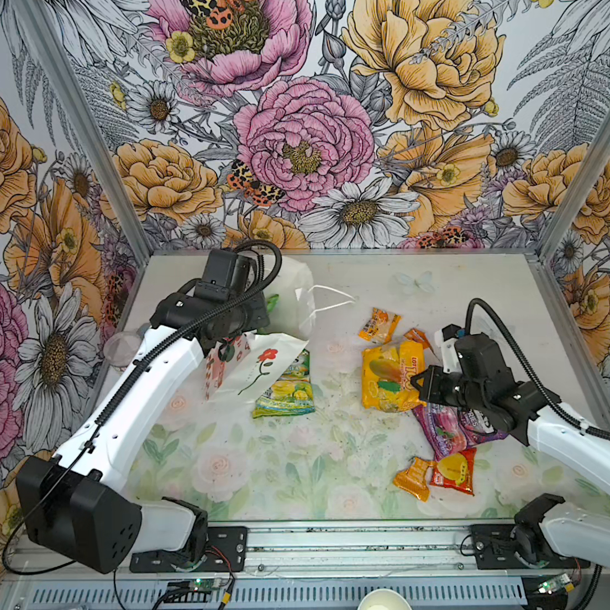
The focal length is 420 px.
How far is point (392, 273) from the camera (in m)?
1.20
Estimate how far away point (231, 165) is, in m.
1.04
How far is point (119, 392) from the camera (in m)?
0.45
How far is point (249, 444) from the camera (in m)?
0.88
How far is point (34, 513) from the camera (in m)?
0.41
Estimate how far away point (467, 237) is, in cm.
125.2
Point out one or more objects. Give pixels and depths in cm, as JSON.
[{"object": "red orange snack packet", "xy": [456, 469], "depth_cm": 83.0}, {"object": "right metal corner post", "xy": [595, 146], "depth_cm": 100.5}]
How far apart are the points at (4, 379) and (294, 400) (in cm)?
52.6
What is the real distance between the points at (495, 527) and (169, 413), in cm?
69.0
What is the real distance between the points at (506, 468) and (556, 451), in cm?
33.6
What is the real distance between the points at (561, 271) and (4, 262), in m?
1.33
